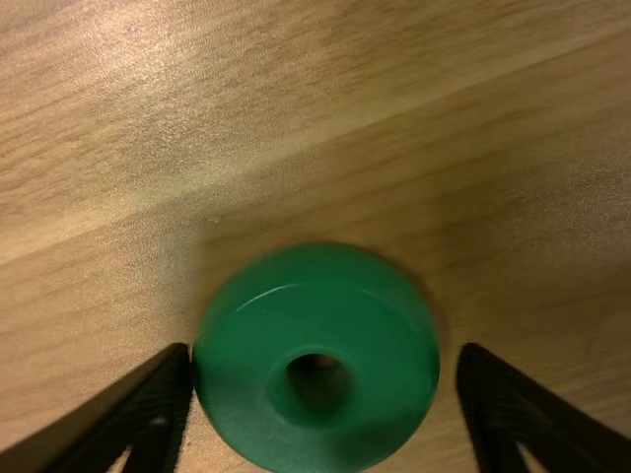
For this image, determine the depth of the spot at pixel <64, 24>. I need it in cm. Digits only. 8
Can you estimate how far the spot at pixel <54, 282> is from the spot at pixel <64, 24>? I need it in cm. Digits only. 6
So how far is the spot at pixel <61, 415> from the spot at pixel <227, 353>? I need it in cm. Digits only. 6
Could you estimate how far the spot at pixel <449, 446> is from the camera? I need it in cm. Digits only. 11
What's the camera's distance to the spot at pixel <24, 429>? I need it in cm. Digits only. 11
What's the length of the vector from the spot at pixel <16, 398> to the spot at pixel <24, 429>? I need it in cm. Digits only. 1
What's the distance to the spot at pixel <61, 415> from the camera position? I need it in cm. Digits only. 11
